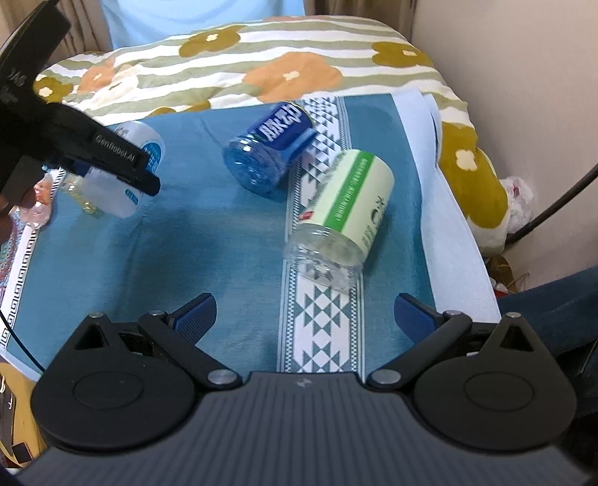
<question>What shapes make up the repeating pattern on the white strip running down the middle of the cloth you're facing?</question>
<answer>Triangles</answer>
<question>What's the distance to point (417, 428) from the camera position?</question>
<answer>39 mm</answer>
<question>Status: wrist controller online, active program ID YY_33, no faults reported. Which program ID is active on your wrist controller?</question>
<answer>YY_33</answer>
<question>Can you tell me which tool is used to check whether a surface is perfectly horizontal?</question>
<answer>A spirit level</answer>
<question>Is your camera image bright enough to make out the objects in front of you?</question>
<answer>Yes, the scene is evenly lit and the objects are easy to make out.</answer>
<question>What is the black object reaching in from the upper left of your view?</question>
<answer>Part of another robotic gripper</answer>
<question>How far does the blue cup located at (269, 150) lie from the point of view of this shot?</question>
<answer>249 mm</answer>
